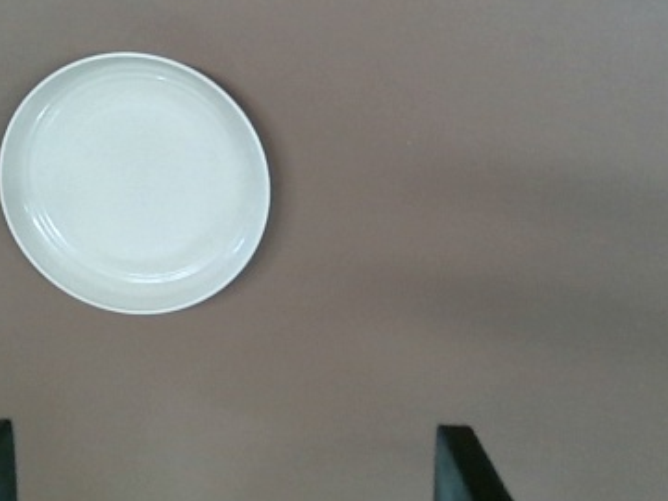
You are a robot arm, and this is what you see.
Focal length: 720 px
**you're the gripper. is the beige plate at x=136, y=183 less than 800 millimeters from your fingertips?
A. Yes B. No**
A. Yes

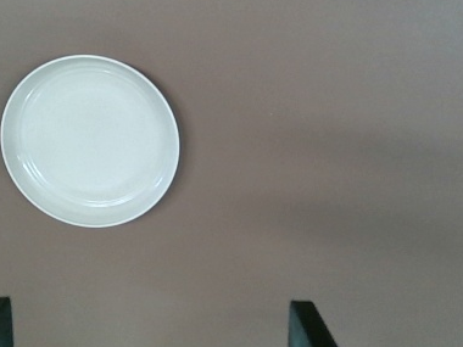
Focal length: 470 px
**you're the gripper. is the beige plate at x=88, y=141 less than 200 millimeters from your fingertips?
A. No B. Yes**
A. No

